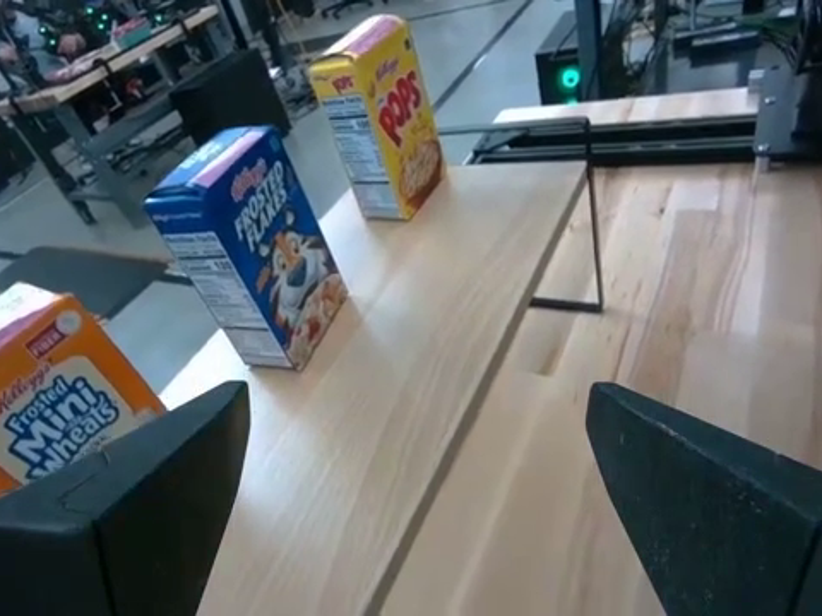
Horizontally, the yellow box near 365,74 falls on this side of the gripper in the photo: left
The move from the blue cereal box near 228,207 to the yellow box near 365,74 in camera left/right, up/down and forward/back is 3 inches to the right, 4 inches up and 3 inches forward.
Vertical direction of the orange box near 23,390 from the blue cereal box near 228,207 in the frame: down
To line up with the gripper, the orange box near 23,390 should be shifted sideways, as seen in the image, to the right.
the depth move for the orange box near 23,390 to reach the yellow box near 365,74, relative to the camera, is farther
